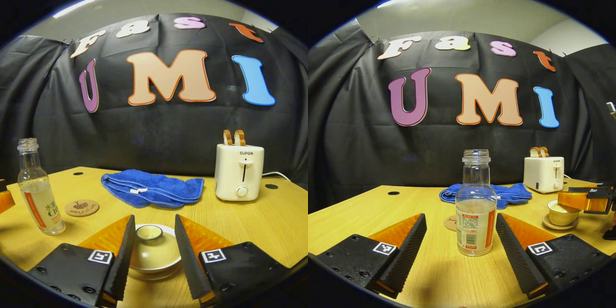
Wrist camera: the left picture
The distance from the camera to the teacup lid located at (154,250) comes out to 10.6 cm.
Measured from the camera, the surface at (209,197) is 39.3 cm away.
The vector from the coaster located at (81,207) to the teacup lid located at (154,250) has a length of 27.5 cm.
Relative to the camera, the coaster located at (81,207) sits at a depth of 30.0 cm.
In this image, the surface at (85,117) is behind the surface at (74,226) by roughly 47.2 cm.
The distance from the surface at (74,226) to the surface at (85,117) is 66.3 cm.
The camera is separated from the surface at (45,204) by 17.2 cm.
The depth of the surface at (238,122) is 50.6 cm.
